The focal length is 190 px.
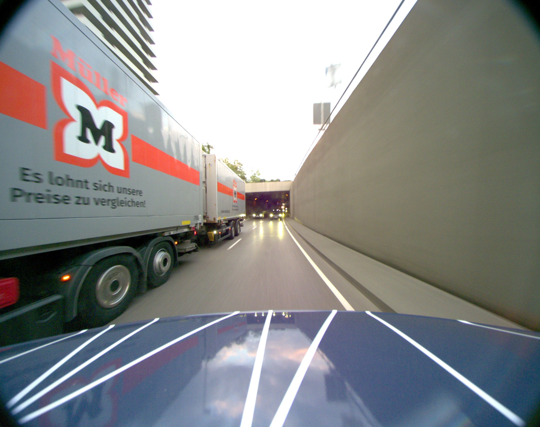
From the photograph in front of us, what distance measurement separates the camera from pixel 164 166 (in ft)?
13.5

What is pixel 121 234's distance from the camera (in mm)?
2937

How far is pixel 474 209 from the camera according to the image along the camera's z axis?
2.41 m

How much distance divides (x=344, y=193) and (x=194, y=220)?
519 centimetres

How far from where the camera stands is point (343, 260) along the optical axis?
19.4 ft

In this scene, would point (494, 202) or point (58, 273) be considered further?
point (58, 273)

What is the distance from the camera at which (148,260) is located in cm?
376

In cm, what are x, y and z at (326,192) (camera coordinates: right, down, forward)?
(269, -109, 916)

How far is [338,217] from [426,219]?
4.24 m

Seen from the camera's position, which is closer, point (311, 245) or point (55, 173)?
point (55, 173)

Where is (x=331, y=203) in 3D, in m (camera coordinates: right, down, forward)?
(2.66, -0.53, 8.29)

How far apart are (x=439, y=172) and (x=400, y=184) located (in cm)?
94

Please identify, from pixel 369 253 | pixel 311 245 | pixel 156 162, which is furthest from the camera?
pixel 311 245

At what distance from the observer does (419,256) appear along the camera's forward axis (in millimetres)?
3300

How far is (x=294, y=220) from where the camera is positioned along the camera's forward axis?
26.1 metres

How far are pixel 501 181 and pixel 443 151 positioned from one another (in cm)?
95

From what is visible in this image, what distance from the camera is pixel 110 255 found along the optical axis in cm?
375

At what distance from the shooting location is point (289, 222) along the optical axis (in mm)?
24595

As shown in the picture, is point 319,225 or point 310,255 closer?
point 310,255

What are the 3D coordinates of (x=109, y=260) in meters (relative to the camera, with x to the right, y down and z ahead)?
(-2.38, 0.66, 2.79)

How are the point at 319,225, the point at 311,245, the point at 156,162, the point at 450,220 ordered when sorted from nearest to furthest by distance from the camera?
the point at 450,220 < the point at 156,162 < the point at 311,245 < the point at 319,225

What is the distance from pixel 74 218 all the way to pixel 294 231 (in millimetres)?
13435

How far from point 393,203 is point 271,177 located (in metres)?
29.0
